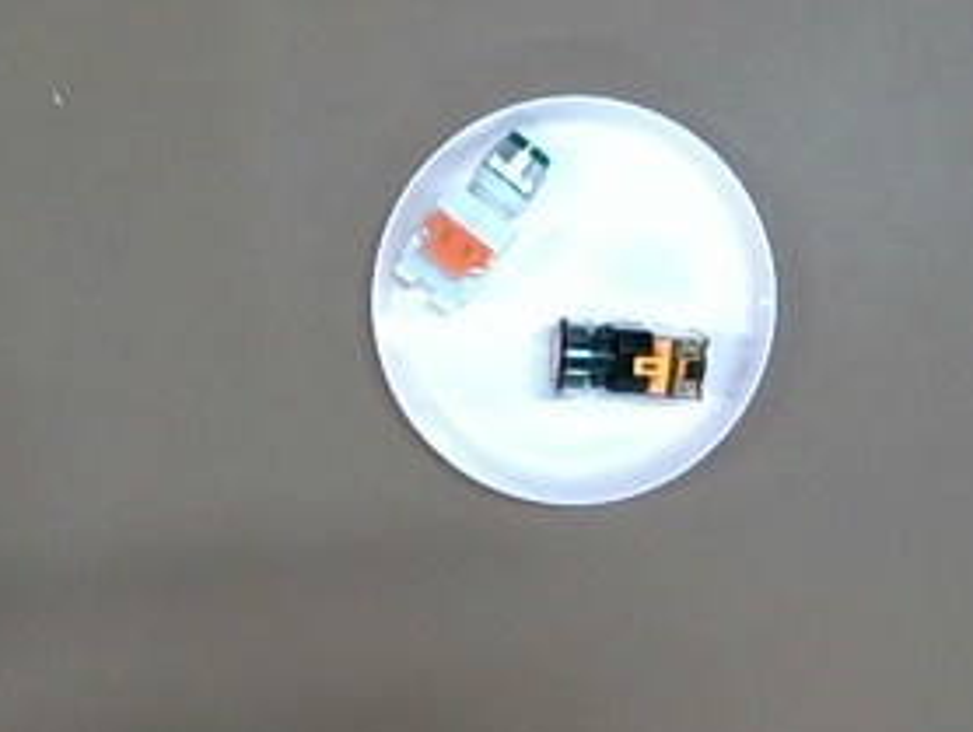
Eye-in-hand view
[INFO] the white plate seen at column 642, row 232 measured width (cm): 18
